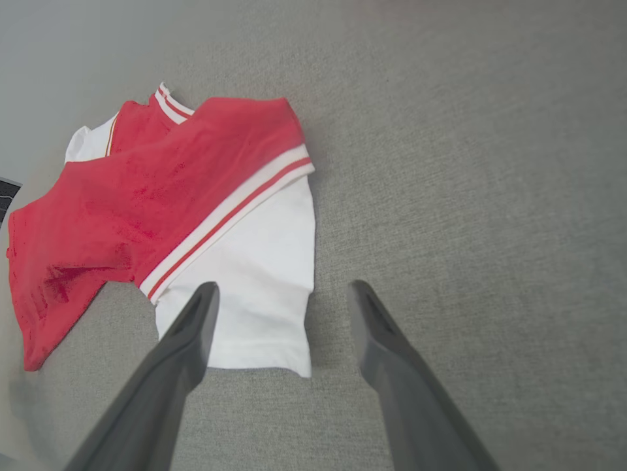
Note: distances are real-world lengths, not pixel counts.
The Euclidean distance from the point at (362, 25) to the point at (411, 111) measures 7.6 centimetres.
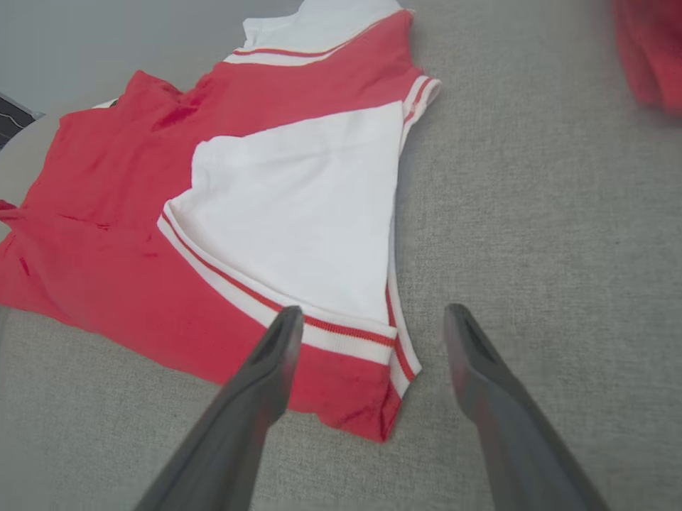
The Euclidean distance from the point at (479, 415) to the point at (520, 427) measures 1.3 centimetres.
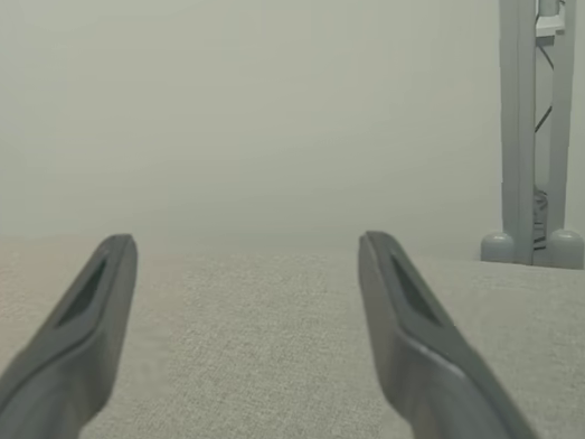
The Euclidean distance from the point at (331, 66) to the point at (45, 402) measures 63.6 centimetres.
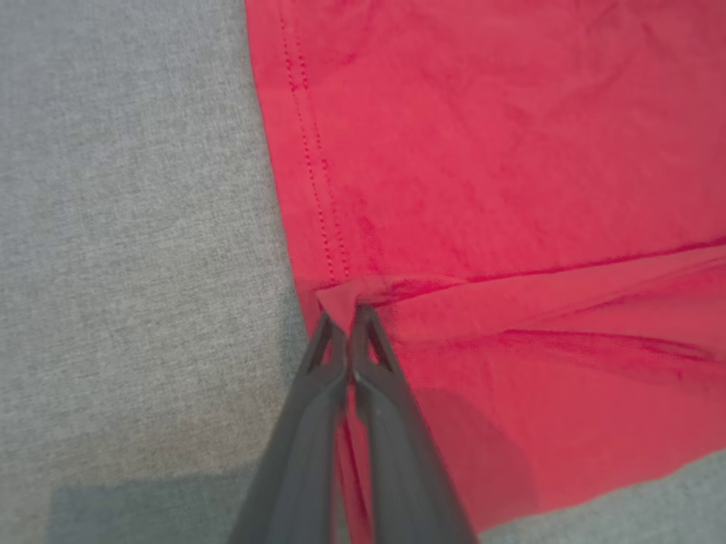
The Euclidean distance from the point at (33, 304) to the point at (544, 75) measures 19.4 centimetres.
